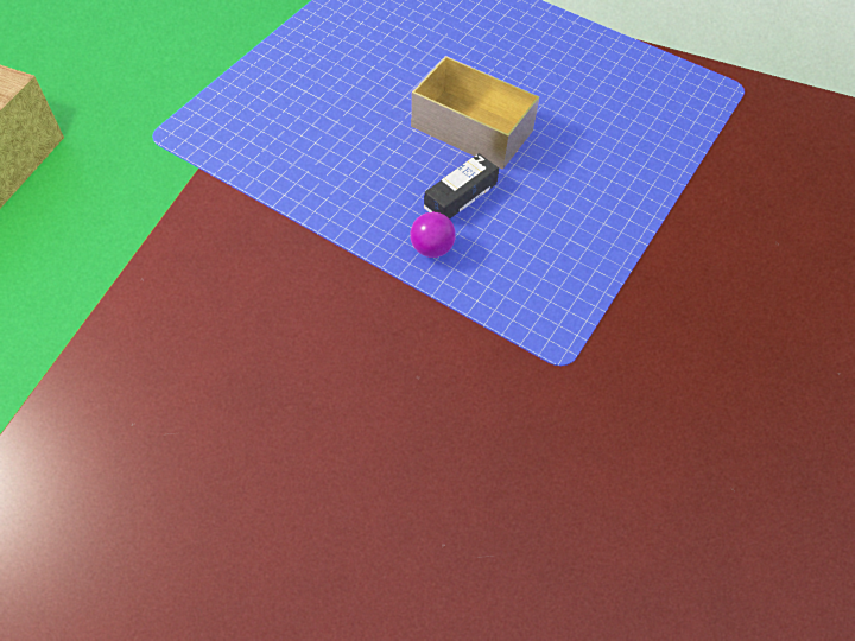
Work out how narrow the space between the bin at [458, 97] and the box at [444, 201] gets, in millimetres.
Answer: 14
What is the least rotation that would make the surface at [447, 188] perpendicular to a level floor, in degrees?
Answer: 90
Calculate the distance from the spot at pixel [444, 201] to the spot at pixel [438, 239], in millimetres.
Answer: 52
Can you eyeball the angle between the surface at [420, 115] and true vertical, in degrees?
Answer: 0
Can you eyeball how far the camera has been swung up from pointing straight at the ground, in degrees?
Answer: 33
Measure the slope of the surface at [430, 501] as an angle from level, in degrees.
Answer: 0
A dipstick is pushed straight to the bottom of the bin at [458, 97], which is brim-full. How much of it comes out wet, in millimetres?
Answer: 42
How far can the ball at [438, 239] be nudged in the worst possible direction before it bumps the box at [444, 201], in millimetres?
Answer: 11
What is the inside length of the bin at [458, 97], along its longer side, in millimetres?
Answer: 101
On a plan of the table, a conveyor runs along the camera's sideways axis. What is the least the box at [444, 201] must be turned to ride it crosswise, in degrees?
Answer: 43
